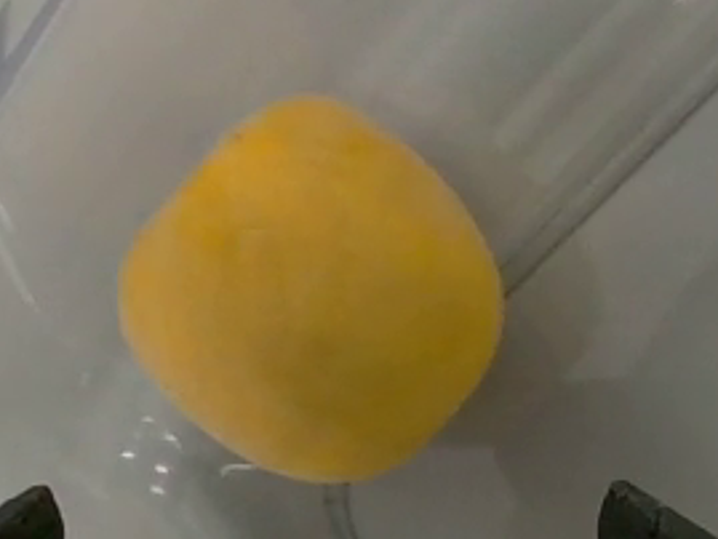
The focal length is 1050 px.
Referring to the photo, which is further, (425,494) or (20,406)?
(20,406)

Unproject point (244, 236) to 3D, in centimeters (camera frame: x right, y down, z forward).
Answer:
(-1.8, -0.5, 16.0)

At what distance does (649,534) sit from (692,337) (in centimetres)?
6.7

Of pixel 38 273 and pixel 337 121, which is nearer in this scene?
pixel 337 121

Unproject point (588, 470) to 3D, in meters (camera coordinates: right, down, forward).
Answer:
(0.043, 0.038, 0.195)

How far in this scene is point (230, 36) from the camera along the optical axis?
239 millimetres

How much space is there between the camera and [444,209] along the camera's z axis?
0.556 feet

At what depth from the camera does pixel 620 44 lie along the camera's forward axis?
196mm

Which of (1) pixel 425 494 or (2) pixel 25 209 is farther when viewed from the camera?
(2) pixel 25 209

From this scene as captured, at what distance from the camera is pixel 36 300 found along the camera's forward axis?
26.7 centimetres

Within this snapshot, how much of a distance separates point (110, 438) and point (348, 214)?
122 mm

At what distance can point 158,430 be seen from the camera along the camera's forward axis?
0.810 feet

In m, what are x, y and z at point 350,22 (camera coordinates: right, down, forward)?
(-0.002, -0.051, 0.223)

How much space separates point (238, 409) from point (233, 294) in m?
0.018

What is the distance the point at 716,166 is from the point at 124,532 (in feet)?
0.526

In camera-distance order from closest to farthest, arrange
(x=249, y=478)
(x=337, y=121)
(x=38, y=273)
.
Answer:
(x=337, y=121) → (x=249, y=478) → (x=38, y=273)

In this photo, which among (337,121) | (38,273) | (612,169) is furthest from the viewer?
(38,273)

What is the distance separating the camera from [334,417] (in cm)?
15.9

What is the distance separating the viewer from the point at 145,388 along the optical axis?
0.250 m

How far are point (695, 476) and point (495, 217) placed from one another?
62 millimetres

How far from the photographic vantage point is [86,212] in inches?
10.23

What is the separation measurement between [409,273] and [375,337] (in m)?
0.011

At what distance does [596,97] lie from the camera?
19.8 centimetres
